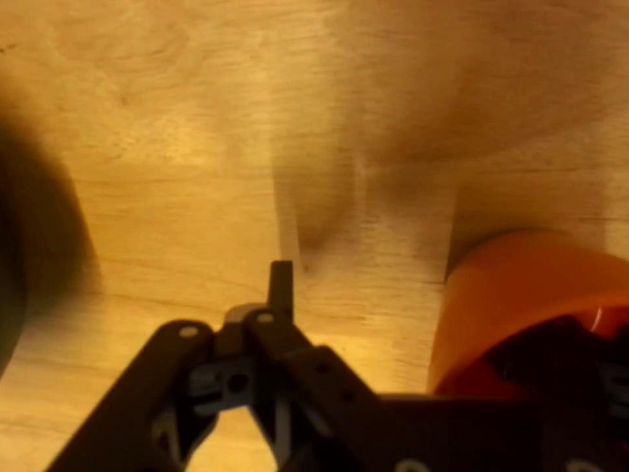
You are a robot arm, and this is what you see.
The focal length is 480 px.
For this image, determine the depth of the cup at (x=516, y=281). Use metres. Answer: Looks like 0.129 metres.
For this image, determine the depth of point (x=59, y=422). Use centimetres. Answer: I'd estimate 28.3 centimetres.
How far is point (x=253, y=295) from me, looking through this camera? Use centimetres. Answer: About 20.9 centimetres.
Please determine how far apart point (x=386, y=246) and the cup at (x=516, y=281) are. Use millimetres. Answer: I get 62 millimetres.
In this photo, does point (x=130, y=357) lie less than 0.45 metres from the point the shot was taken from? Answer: Yes.
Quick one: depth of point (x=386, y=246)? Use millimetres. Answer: I'd estimate 185 millimetres.
